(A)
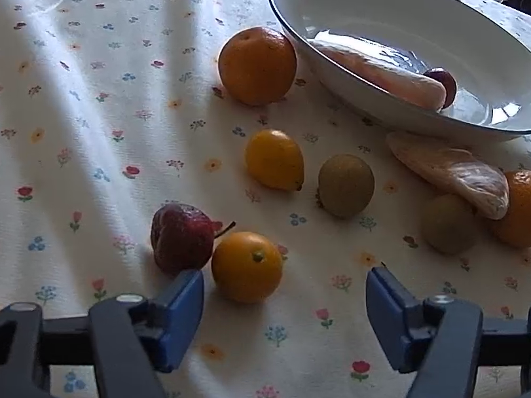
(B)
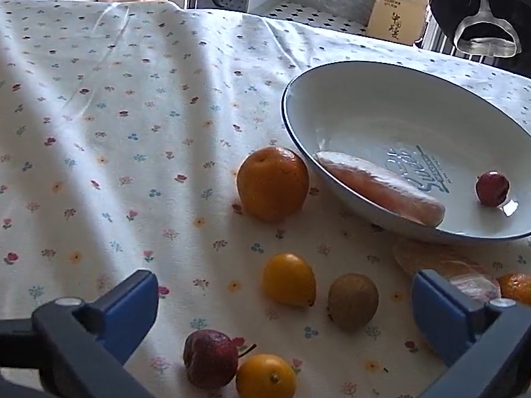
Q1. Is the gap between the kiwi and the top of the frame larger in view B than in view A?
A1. Yes

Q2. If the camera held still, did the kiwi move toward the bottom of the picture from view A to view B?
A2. Yes

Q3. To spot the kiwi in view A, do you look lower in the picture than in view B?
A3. No

